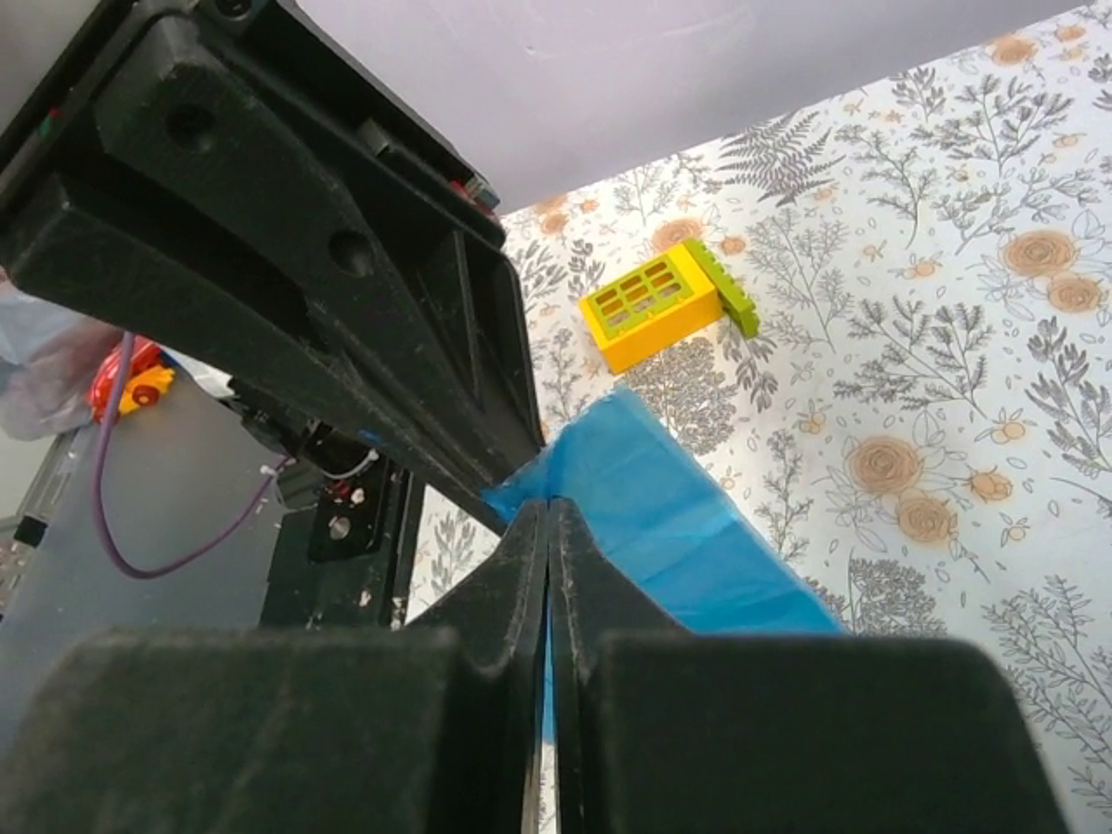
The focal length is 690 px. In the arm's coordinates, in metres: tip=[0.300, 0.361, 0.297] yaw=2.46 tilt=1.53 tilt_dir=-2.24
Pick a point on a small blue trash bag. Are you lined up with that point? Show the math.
Small blue trash bag: pixel (657, 513)
Where the gripper would land, going straight down: (762, 764)
Error right in the picture ≈ 0.020 m (measured in the arm's xy plane; from this camera angle, the point appears left of the landing spot)
Error up in the picture ≈ 0.004 m
Picture right, in the arm's axes = (cos(yaw), sin(yaw)) = (cos(2.46), sin(2.46)) = (-0.777, 0.630)
Picture up, in the arm's axes = (-sin(yaw), cos(yaw)) = (-0.630, -0.777)
Move = error right · picture right + error up · picture up = 0.020 · (-0.777, 0.630) + 0.004 · (-0.630, -0.777) = (-0.018, 0.009) m
Target = tip + move = (0.300, 0.361) + (-0.018, 0.009) = (0.282, 0.370) m
Distance to move = √((-0.018)² + 0.009²) = 0.02012 m
Lined up (within 0.02 m)? 0.02012 ≥ 0.02, so no
